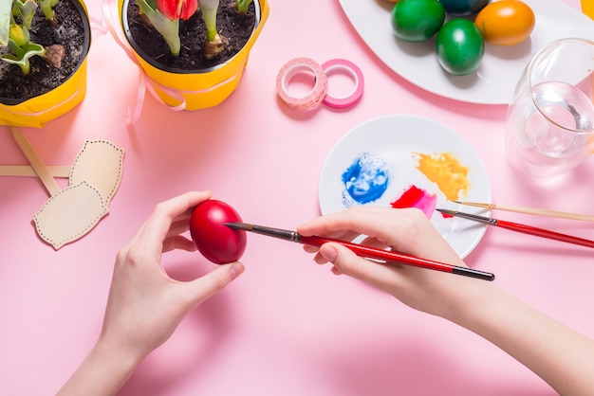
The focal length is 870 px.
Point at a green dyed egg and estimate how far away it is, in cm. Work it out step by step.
Location: (459, 46)
Opposite edges: (457, 18), (461, 75)
Size in pixels = √((461 - 457)² + (75 - 18)²) = 57 px
Physical size ≈ 5.3 cm
Depth = focal length × physical size / size in pixels = 870 × 5.3 / 57 = 80.9 cm
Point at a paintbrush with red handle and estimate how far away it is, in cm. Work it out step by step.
Location: (363, 251)
Opposite edges: (225, 223), (494, 278)
Size in pixels = √((494 - 225)² + (278 - 223)²) = 275 px
Physical size ≈ 21.8 cm
Depth = focal length × physical size / size in pixels = 870 × 21.8 / 275 = 69.0 cm
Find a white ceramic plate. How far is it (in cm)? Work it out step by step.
Location: (406, 173)
Opposite edges: (336, 145), (490, 200)
Size in pixels = √((490 - 336)² + (200 - 145)²) = 164 px
Physical size ≈ 15.2 cm
Depth = focal length × physical size / size in pixels = 870 × 15.2 / 164 = 80.6 cm
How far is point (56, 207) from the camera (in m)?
0.801
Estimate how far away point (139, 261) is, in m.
0.701
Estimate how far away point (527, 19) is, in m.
0.809
